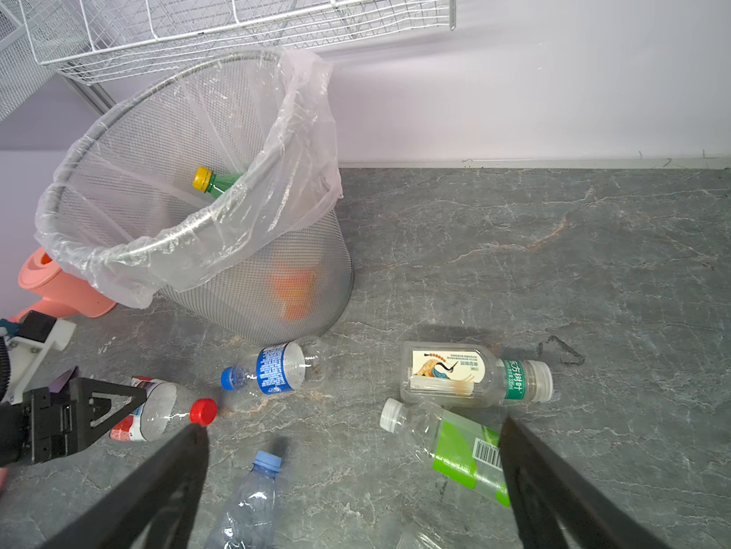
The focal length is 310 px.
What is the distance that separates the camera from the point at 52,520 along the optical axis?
0.417m

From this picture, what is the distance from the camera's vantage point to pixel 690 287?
393 mm

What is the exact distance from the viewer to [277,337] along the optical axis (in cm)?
41.2

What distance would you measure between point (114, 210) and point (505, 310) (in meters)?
0.495

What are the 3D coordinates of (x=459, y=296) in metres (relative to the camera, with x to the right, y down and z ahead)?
(0.133, 0.028, 0.447)

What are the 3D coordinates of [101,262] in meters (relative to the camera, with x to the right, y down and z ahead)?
(-0.189, -0.008, 0.211)

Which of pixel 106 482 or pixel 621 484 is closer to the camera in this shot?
pixel 621 484

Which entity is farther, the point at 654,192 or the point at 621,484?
the point at 654,192

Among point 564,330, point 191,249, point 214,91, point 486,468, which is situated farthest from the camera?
point 564,330

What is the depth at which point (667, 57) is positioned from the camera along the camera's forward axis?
0.393 meters

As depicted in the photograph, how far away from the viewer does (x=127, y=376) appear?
1.636 ft

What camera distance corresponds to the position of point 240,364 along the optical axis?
441 millimetres

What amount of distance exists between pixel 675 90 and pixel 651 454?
16.90 inches

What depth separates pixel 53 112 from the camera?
1.923 feet

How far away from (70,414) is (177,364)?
18.6 centimetres

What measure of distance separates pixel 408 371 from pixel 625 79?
0.470m

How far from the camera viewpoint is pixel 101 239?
29.7cm

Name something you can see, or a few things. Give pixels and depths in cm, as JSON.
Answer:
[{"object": "green-label bottle", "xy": [463, 446], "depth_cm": 31.0}]
